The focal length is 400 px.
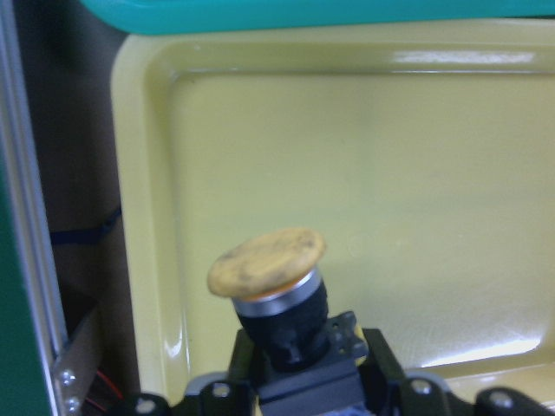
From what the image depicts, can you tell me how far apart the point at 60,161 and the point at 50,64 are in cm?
5.1

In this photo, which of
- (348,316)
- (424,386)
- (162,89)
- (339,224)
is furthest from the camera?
(339,224)

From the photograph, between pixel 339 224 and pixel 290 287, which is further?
pixel 339 224

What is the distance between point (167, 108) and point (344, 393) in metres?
0.164

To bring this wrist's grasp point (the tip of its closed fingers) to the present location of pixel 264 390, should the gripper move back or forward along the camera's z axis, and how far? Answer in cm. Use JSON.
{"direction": "back", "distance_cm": 3.3}

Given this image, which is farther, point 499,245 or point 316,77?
point 499,245

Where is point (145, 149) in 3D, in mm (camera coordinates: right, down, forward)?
(-69, -28, 202)

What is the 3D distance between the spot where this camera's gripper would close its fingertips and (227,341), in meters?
0.113

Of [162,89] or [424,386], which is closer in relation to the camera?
[424,386]

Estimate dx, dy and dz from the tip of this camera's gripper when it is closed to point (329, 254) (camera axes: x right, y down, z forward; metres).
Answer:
(0.019, -0.028, 0.099)

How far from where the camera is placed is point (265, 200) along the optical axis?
244mm

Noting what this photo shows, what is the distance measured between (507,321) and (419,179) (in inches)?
5.25

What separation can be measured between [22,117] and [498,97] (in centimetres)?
26.1

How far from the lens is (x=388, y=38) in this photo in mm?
207

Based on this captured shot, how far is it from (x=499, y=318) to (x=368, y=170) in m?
0.154

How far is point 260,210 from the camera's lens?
0.245 meters

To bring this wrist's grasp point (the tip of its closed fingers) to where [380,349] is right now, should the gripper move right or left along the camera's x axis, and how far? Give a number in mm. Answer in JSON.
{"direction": "right", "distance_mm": 23}

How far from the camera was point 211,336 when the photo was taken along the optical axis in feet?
0.841

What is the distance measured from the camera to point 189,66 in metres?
0.205

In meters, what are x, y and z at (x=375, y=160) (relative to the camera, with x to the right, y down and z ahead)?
(0.058, -0.028, 0.250)

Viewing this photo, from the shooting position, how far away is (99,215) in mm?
231

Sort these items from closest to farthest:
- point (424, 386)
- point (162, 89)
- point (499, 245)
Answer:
1. point (424, 386)
2. point (162, 89)
3. point (499, 245)

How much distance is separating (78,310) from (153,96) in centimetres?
12.5

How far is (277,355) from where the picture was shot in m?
0.128

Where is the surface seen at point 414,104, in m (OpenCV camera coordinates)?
(0.081, -0.062, 0.247)

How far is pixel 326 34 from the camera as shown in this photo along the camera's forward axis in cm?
20.1

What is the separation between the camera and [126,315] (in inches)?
9.66
